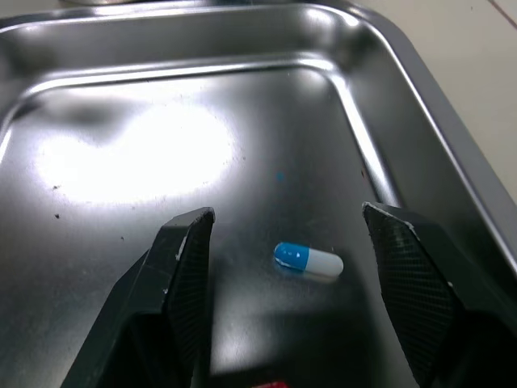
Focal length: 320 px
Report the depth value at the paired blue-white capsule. About 0.105 m.
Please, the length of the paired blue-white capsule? About 0.024 m.
